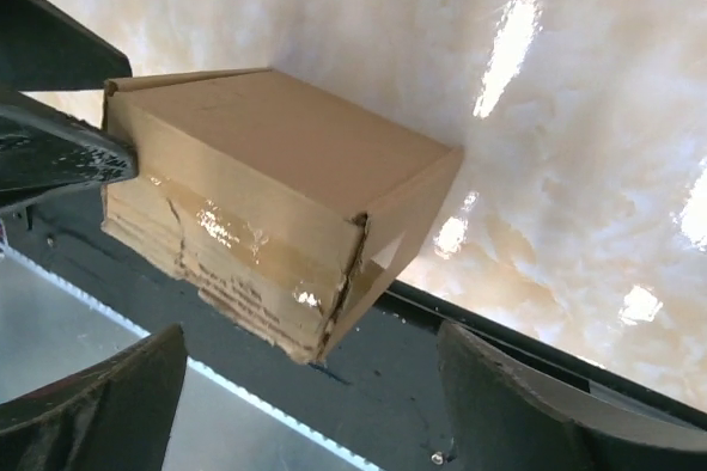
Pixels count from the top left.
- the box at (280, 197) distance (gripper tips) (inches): 1.7
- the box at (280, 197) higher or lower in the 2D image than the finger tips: higher
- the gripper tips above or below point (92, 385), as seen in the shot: above
